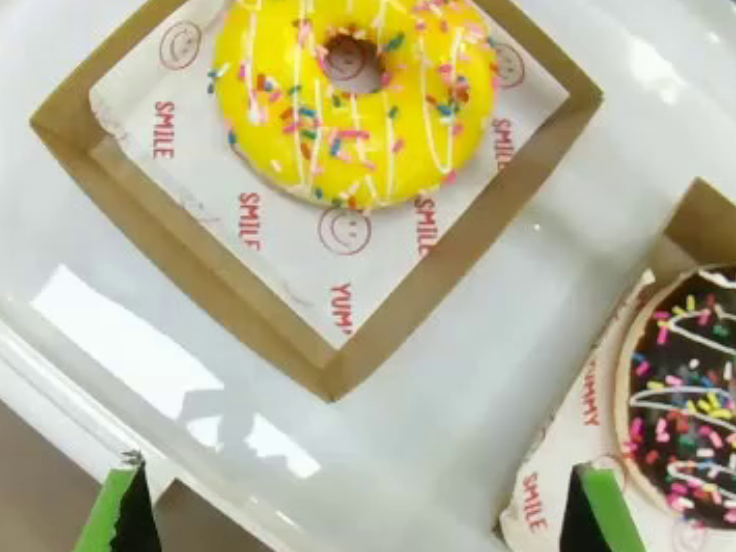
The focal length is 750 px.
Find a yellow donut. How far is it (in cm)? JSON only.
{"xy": [334, 146], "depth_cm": 22.8}
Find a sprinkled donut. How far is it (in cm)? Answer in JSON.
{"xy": [730, 384], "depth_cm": 22.6}
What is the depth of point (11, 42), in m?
0.246
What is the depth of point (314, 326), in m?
0.246
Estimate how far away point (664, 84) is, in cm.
28.1
